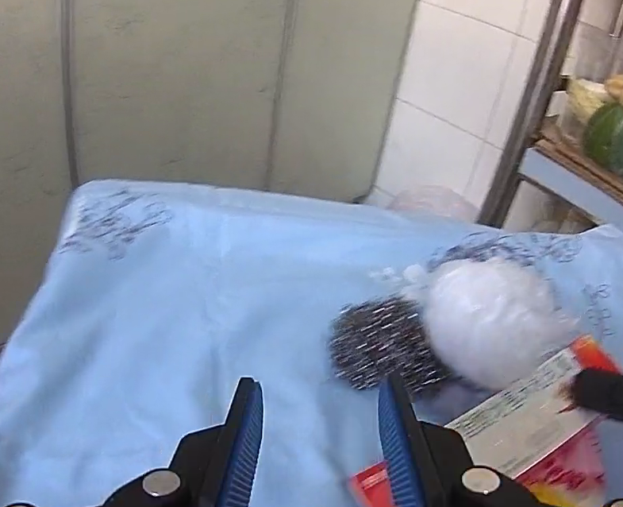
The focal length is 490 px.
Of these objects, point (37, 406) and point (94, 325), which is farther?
point (94, 325)

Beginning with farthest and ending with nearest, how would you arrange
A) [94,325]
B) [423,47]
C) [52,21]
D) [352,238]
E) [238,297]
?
[423,47], [52,21], [352,238], [238,297], [94,325]

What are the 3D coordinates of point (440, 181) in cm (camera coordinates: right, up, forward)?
(30.8, 17.4, 114.2)

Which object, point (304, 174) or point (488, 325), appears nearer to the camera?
point (488, 325)

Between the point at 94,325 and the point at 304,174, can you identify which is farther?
the point at 304,174

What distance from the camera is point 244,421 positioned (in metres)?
0.101

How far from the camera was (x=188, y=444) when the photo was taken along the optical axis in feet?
0.304

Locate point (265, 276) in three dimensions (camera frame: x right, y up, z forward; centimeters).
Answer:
(-3.0, -1.5, 31.8)

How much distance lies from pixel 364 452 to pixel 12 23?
602 millimetres

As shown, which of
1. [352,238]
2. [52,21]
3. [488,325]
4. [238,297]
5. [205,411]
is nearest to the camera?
[488,325]

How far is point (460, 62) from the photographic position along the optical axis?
0.982 meters

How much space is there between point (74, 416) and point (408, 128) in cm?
107.1

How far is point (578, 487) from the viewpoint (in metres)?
0.182

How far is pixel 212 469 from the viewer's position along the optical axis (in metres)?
0.084

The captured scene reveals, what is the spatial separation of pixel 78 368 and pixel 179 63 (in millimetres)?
578

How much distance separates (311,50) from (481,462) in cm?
82.6

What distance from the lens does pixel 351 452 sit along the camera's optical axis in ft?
0.741

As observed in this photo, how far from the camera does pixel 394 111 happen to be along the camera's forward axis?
1.157 metres

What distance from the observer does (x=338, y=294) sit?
316 millimetres

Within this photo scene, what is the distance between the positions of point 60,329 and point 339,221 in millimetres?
208

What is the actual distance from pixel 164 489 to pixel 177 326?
204 mm

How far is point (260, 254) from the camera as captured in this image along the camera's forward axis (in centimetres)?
33.1

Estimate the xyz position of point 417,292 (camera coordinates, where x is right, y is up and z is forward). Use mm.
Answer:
(73, -27, 329)
